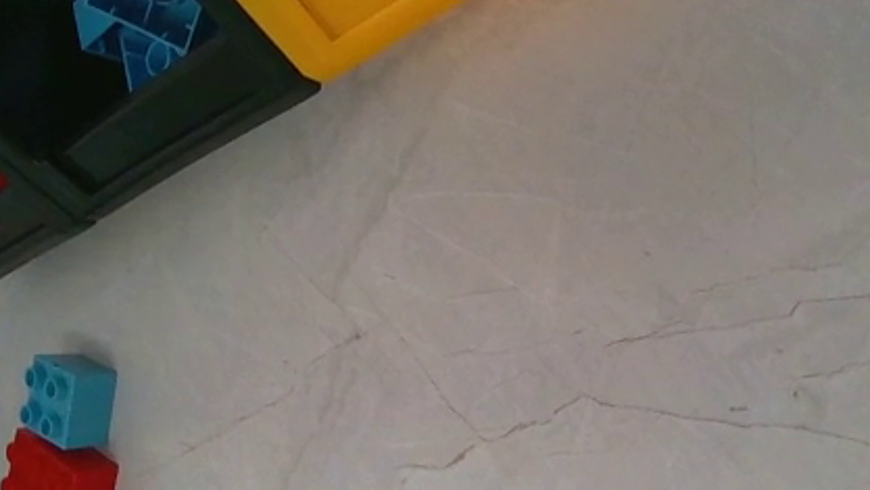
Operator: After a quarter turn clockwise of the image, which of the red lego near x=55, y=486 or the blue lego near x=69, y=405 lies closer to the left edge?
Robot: the red lego
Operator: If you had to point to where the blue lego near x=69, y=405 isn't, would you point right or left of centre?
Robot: right
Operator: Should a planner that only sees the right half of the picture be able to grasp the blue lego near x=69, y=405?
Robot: no
